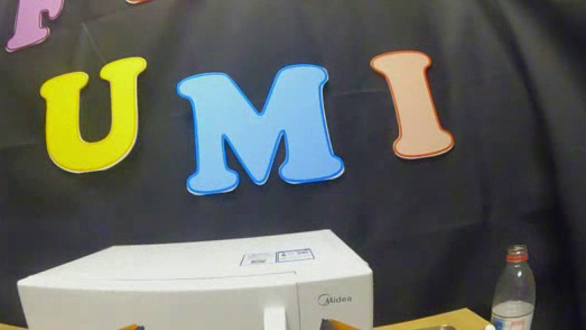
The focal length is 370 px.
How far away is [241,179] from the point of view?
2.579 feet

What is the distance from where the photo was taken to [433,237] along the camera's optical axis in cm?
77.3

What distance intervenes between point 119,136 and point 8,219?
39.4 cm

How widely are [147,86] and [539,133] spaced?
0.956 metres

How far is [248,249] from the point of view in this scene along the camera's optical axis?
49.0 cm

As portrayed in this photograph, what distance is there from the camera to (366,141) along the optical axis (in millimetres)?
814

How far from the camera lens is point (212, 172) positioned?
0.782 metres

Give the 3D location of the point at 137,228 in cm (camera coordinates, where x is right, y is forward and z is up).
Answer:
(-34.2, 74.8, -16.0)

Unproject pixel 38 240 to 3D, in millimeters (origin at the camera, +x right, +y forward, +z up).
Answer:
(-609, 715, -207)

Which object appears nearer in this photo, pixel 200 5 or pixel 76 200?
pixel 76 200

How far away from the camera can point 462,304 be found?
0.744 m

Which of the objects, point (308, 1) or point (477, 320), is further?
point (308, 1)

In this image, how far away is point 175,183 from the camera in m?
0.774

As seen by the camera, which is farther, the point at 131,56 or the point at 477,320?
the point at 131,56

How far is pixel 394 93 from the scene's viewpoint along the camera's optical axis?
84.0cm

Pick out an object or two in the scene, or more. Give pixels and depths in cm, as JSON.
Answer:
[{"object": "closed microwave", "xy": [189, 327], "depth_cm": 31.6}]

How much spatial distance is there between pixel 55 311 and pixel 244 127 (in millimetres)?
587

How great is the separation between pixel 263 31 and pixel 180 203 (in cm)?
51.4
